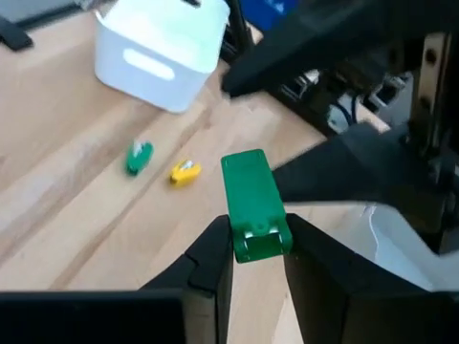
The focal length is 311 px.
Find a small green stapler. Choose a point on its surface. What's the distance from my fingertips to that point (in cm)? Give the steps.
Where the fingertips would meet: at (257, 226), depth: about 10.9 cm
Small green stapler: at (252, 206), depth: about 9.4 cm
Forward = object depth - fingertip depth = 9.4 - 10.9 = -1.5 cm
Right of the fingertips: about -0.3 cm
Down from the fingertips: about -0.9 cm
Straight-line distance = sqrt(forward^2 + right^2 + down^2) = sqrt((-1.5)^2 + (-0.3)^2 + (-0.9)^2) = 1.8 cm
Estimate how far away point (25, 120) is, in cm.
30.7
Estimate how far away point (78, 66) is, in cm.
37.4
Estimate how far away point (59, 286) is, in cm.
24.5
